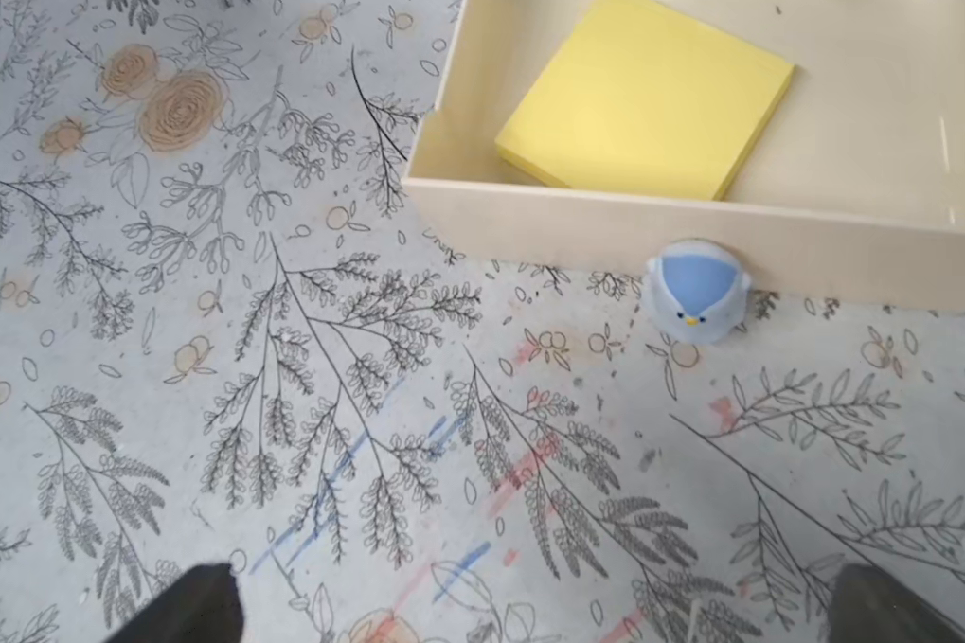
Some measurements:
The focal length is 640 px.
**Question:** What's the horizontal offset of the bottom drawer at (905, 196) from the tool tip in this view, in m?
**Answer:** Right 0.120m

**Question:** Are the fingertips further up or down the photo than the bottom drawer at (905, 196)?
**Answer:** Down

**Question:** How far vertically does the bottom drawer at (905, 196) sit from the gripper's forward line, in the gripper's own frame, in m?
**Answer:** Up 0.006m

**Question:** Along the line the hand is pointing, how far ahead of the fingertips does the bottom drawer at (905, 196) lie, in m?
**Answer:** 0.130m

